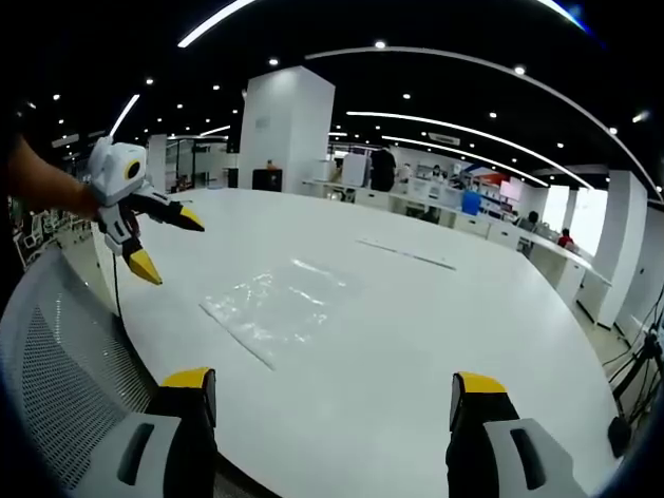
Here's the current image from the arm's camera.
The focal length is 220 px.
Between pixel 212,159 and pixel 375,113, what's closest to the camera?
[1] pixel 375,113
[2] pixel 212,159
[1]
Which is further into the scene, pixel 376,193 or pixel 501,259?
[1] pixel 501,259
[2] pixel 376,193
[2]
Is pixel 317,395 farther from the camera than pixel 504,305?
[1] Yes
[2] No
[2]
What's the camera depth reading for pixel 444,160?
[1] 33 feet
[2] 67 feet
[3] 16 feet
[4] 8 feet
[3]
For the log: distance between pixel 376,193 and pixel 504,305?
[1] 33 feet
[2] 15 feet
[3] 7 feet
[3]
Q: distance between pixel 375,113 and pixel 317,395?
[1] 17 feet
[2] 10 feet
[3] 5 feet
[1]
